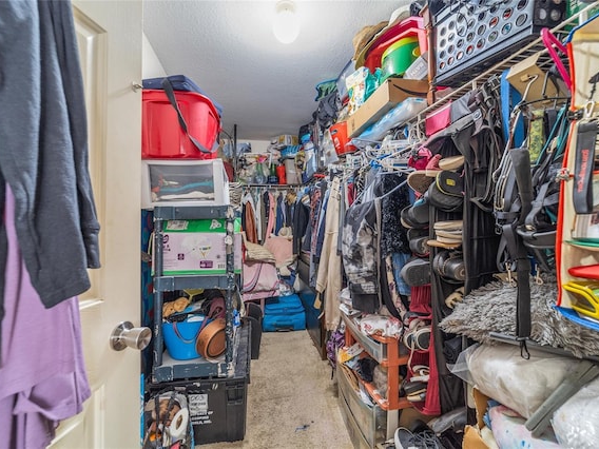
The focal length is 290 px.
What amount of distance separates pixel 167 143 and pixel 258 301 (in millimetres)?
2396

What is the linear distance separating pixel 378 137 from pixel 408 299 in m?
0.98

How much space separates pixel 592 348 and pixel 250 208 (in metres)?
3.34

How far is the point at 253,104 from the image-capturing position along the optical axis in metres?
3.14

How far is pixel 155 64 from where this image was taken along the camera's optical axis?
2.16 meters

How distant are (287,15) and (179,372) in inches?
82.2

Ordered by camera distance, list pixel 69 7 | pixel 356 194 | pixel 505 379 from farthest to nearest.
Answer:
pixel 356 194
pixel 505 379
pixel 69 7

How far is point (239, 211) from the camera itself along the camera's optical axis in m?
3.01

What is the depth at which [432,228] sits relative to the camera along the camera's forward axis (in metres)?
1.13

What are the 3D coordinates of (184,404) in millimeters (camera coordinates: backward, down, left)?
(-1467, 933, 601)

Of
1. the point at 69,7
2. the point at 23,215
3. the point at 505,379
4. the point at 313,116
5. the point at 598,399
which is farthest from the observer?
the point at 313,116

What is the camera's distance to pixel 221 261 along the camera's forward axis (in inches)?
60.5

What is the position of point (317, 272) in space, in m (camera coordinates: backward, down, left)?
(-2.36, 0.40, -0.15)

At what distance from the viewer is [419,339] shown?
1.25 metres

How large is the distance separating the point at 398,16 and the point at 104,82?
1.60 m

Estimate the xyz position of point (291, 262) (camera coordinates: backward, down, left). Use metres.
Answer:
(-3.52, 0.48, 0.10)

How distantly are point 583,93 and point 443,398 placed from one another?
1162mm

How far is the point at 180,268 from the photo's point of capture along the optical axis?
4.93 feet

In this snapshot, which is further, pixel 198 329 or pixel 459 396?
pixel 198 329

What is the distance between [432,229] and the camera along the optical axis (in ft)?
3.72

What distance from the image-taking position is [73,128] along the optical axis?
430 mm

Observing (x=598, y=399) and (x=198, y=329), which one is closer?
(x=598, y=399)
